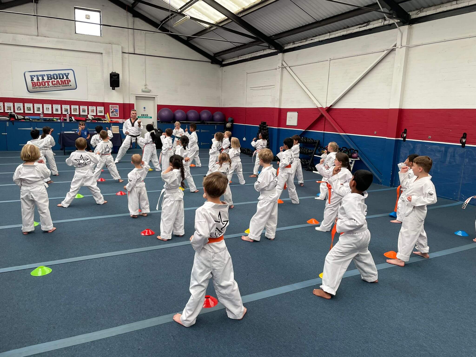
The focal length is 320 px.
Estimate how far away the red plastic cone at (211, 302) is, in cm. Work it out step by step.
Edge pixels: (203, 301), (218, 301)
Physical size ≈ 16.5 cm
Size in pixels = 218 - 203 = 15 px
Distance from the camera = focal length * physical size / size in pixels = 320 * 16.5 / 15 = 352.0 cm
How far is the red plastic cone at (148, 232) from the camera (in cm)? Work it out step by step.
Edge pixels: (140, 233), (154, 233)
Physical size ≈ 26.1 cm
Size in pixels = 154 - 140 = 14 px
Distance from the camera = focal length * physical size / size in pixels = 320 * 26.1 / 14 = 596.6 cm
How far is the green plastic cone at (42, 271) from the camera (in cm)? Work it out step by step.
Edge pixels: (30, 272), (51, 269)
Physical size ≈ 28.0 cm
Size in pixels = sqrt((51 - 30)^2 + (272 - 269)^2) = 21 px
Distance from the camera = focal length * physical size / size in pixels = 320 * 28.0 / 21 = 426.7 cm
